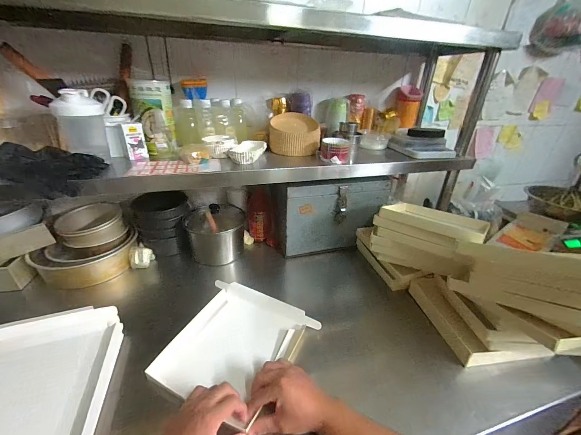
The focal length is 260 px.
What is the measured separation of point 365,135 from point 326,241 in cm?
40.1

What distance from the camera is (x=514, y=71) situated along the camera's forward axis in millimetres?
1057

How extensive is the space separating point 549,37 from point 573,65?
286 mm

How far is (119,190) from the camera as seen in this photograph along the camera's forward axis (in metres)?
0.807

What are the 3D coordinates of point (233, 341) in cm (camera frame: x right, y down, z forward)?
(-12.3, 27.0, 56.6)

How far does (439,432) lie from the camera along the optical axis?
48.0 cm

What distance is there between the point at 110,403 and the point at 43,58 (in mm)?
839

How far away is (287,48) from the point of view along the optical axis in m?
0.781

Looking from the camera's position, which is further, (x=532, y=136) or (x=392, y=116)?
(x=532, y=136)

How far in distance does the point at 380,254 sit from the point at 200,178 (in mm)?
621

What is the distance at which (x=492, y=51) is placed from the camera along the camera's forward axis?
700 millimetres

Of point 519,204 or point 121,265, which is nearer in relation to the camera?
point 121,265

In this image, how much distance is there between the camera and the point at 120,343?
55.1cm

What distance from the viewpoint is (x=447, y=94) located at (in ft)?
3.315

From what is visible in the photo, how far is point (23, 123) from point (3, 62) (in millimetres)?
177

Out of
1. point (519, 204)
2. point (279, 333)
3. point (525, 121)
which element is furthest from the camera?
point (525, 121)

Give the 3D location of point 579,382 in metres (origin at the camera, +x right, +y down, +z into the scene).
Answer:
(0.623, 0.357, 0.562)

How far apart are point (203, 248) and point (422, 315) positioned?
25.37 inches

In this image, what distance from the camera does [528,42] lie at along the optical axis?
0.954m

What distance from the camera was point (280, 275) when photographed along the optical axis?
89.8 cm

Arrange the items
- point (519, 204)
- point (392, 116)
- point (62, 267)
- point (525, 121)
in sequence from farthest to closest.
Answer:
point (525, 121) → point (519, 204) → point (392, 116) → point (62, 267)

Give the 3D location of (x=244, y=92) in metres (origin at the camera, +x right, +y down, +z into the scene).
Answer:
(-0.145, -0.389, 0.813)

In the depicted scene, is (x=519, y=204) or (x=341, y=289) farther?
(x=519, y=204)
